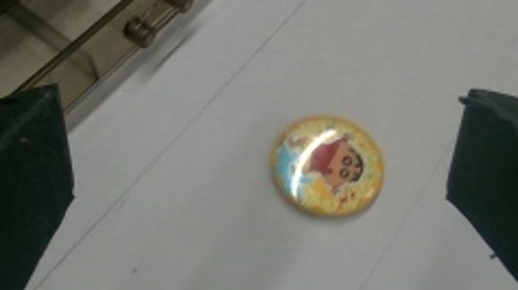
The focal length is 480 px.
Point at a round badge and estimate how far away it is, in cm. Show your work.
Location: (326, 162)
Endpoints: (274, 166), (383, 166)
Size in pixels = 383 - 274 = 109 px
Physical size: about 4.3 cm
Depth = focal length * physical size / size in pixels = 480 * 4.3 / 109 = 18.9 cm
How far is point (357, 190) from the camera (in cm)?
17.9
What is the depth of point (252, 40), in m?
0.219
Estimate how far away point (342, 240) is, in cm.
17.7
